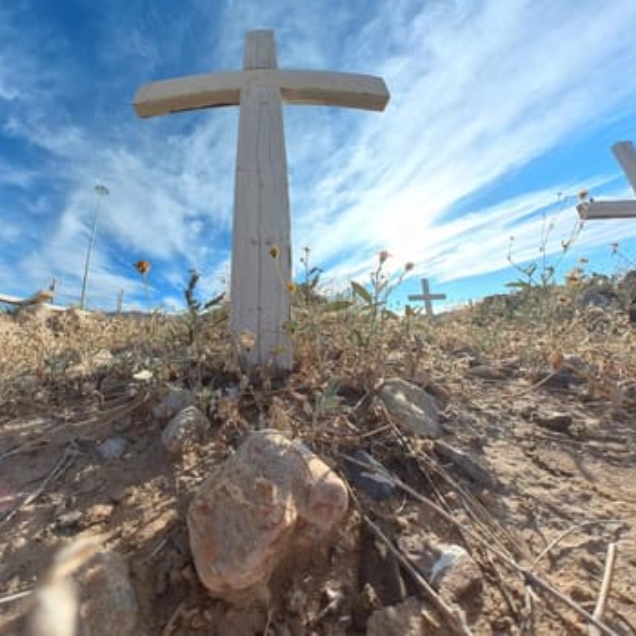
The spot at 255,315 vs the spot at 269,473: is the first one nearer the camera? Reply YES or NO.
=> NO.
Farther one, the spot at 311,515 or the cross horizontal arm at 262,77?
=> The cross horizontal arm at 262,77.
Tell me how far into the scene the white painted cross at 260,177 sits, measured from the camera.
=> 114.0cm.
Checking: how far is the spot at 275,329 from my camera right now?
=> 109.4cm.
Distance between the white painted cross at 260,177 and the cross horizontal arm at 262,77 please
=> 27.8cm.
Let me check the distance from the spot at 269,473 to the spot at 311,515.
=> 7.4cm.
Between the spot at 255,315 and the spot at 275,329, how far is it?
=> 5.4cm.
